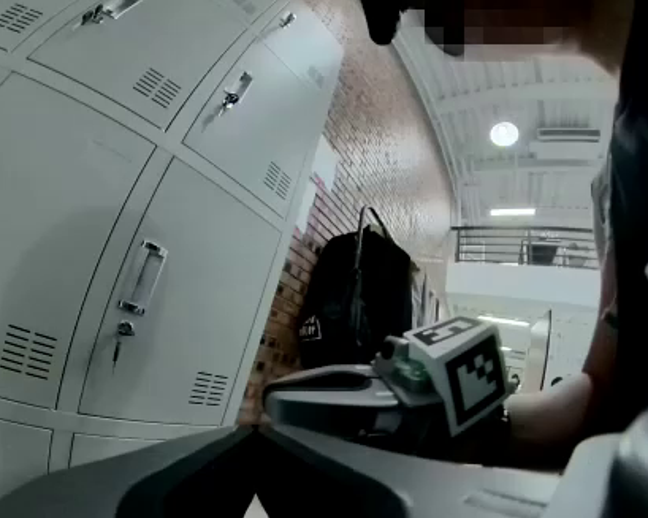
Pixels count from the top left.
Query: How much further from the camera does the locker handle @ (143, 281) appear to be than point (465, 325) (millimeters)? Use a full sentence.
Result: The distance from the camera to the locker handle @ (143, 281) exceeds that to point (465, 325) by 92 millimeters.
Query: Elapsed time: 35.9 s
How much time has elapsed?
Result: 35.9 seconds
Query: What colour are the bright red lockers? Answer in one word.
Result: Grey
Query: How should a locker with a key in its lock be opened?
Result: Turn the key gently to unlock it, then pull the door by its handle.
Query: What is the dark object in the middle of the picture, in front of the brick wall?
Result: It is a black bag with a handle on top.
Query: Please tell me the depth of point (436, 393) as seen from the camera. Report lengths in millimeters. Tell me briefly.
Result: The z-distance from the camera to point (436, 393) is 149 millimeters.
